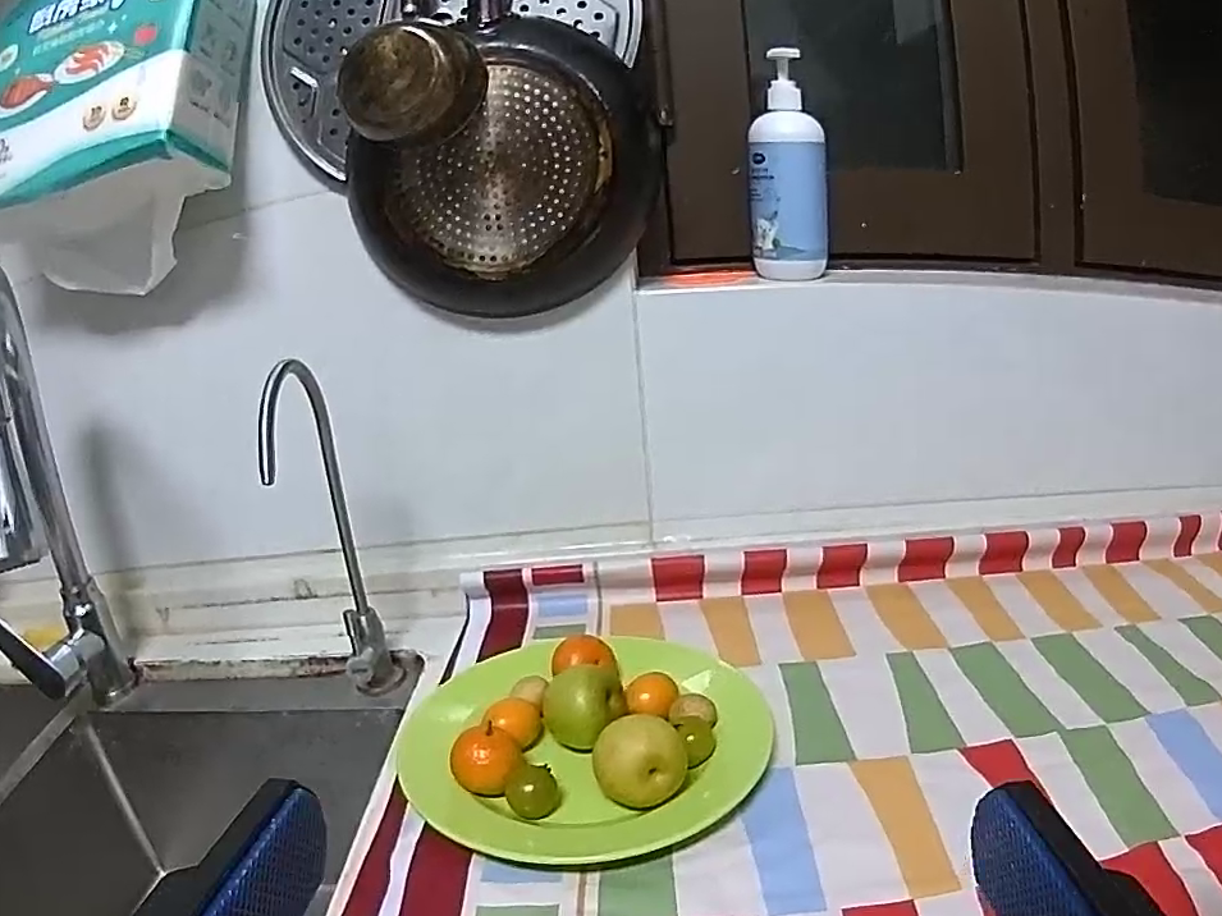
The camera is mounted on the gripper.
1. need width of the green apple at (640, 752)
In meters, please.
Best guess: 0.049m.
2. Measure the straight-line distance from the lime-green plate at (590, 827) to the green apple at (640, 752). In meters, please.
Approximately 0.047m.
